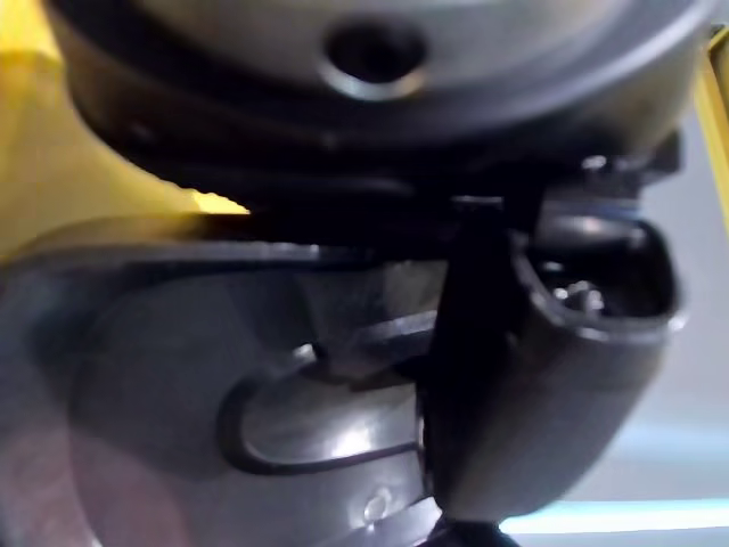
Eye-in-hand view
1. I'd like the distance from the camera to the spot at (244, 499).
10 cm
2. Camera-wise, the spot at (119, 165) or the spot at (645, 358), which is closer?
the spot at (645, 358)
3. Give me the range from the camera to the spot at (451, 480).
7 cm
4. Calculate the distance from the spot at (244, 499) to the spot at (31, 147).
12 cm
